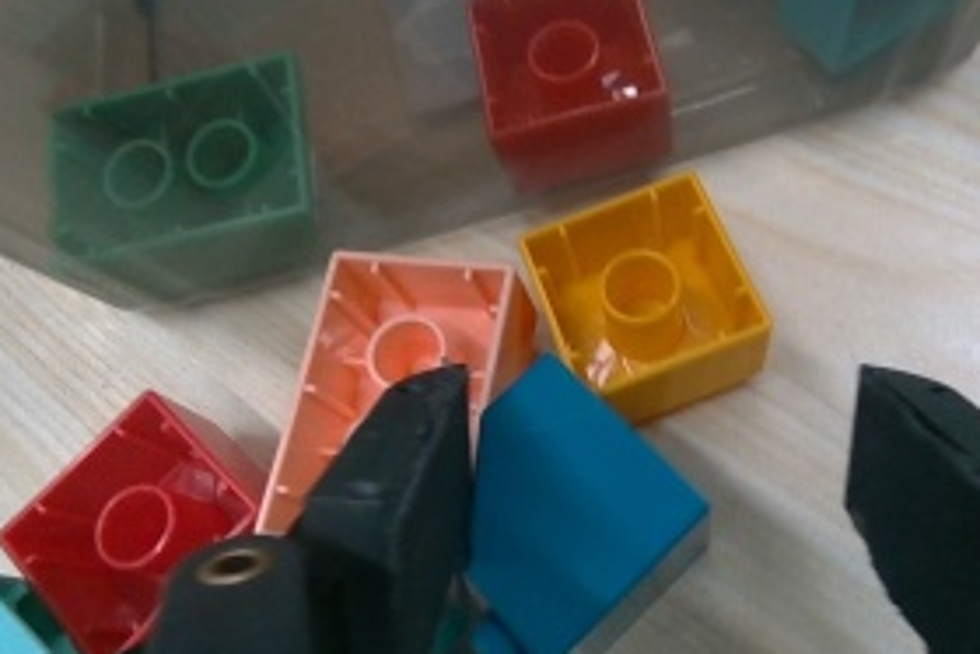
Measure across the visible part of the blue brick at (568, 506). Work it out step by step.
Real size ≈ 3.0 cm
Edges: (476, 599), (639, 436)
Size in pixels = √((639 − 476)² + (599 − 436)²) = 231 px
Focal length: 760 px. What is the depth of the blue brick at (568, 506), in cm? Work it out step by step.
Depth = focal length × real size ÷ size in pixels = 760 × 3.0 ÷ 231 = 9.9 cm
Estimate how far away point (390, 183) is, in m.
0.134
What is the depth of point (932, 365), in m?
0.133
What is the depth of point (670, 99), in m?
0.132
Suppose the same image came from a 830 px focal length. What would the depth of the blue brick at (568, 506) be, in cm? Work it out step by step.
Depth = focal length × real size ÷ size in pixels = 830 × 3.0 ÷ 231 = 10.8 cm
